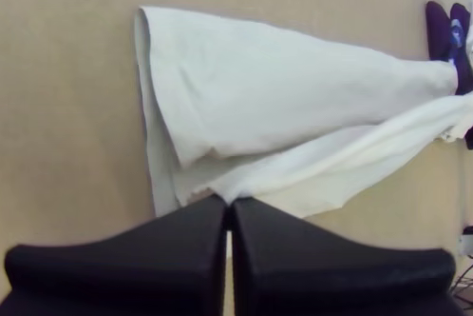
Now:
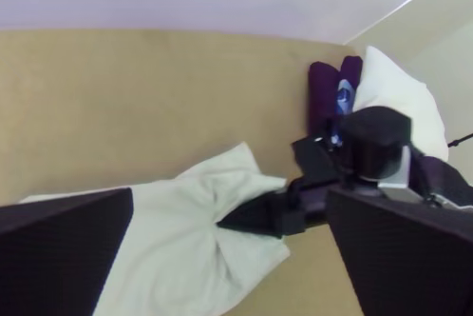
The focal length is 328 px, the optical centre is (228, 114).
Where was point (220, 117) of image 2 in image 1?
[390, 18]
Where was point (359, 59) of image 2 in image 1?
[464, 7]
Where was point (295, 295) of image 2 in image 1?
[425, 178]
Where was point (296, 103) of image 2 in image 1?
[422, 27]
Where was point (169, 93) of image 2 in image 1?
out of view
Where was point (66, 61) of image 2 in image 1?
out of view
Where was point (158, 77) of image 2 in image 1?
out of view
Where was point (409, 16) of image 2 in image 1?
out of view
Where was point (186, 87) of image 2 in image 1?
out of view
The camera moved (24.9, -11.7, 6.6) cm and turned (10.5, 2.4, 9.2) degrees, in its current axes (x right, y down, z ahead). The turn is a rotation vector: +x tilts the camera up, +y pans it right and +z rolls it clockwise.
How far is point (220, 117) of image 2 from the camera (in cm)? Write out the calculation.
In image 1: (390, 18)
Lens distortion: too large to triangulate
Depth by eye ≈ 47.7 cm
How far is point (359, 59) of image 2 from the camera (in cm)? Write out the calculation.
In image 1: (464, 7)
Lens distortion: too large to triangulate
Depth by eye ≈ 62.5 cm
